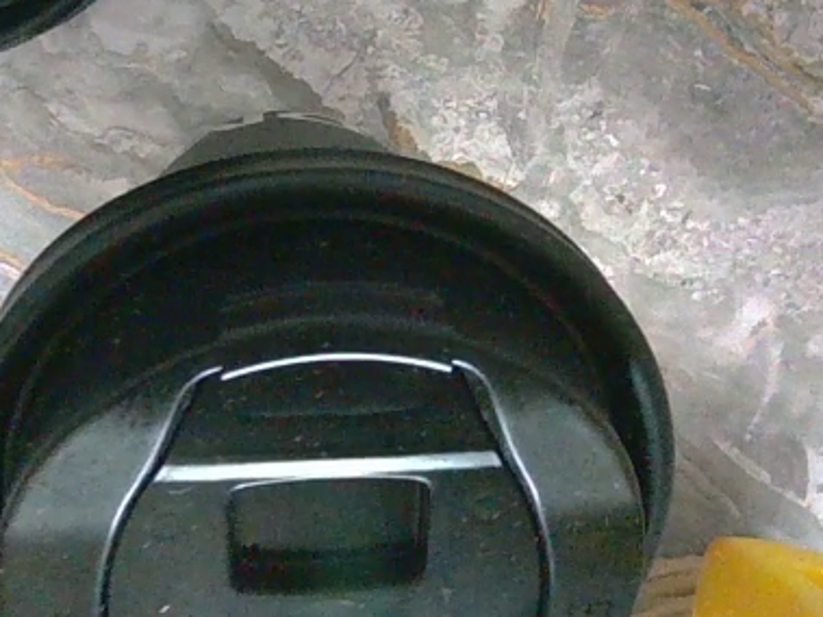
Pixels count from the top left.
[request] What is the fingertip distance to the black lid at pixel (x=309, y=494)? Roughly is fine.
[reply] 2 centimetres
